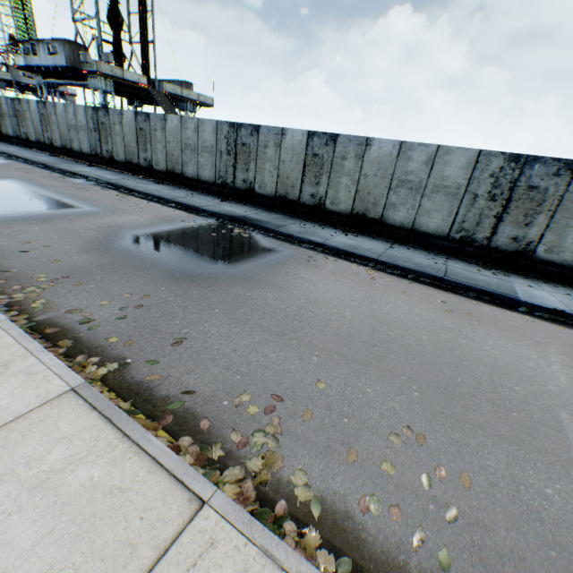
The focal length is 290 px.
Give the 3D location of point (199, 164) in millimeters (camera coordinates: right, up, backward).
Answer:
(-4527, 6338, -14859)

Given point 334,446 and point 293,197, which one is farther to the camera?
point 293,197

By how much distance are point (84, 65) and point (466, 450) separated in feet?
114

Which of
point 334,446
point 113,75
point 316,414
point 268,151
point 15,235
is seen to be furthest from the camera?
point 113,75

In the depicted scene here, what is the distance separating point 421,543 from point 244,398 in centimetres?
208

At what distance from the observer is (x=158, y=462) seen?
8.00 ft

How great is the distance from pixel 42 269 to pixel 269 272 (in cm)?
462

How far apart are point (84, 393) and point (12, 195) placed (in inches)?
449

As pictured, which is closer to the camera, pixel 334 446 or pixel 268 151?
pixel 334 446

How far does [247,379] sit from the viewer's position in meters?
3.73

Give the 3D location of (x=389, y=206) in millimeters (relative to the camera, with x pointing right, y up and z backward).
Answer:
(3886, 3037, -10859)

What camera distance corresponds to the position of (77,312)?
178 inches

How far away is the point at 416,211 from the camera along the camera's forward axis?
10438 millimetres

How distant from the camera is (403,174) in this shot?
10.3 m

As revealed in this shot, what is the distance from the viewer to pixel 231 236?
30.7 feet

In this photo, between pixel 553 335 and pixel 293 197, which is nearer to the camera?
pixel 553 335

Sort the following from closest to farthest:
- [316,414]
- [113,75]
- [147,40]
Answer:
[316,414] < [113,75] < [147,40]

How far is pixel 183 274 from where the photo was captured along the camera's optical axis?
6293mm

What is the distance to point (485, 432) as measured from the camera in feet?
11.4

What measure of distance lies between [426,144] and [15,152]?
2530cm

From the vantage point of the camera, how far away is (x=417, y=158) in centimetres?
993

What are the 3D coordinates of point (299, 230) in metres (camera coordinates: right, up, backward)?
(0.48, 2.06, -10.54)

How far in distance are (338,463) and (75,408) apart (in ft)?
8.66
